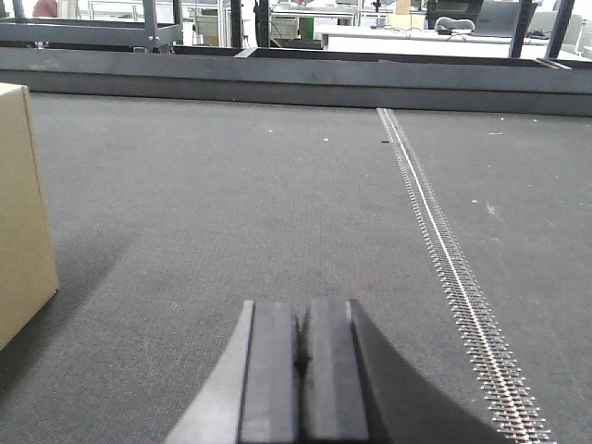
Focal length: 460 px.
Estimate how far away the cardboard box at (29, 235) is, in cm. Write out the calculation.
Real size ≈ 14.8 cm
Endpoints: (29, 99), (29, 319)
Size in pixels = 319 - 99 = 220 px
Distance from the camera = focal length * real size / size in pixels = 460 * 14.8 / 220 = 30.9 cm
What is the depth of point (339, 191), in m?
0.533
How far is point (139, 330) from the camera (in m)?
0.312
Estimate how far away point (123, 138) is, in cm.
69.9
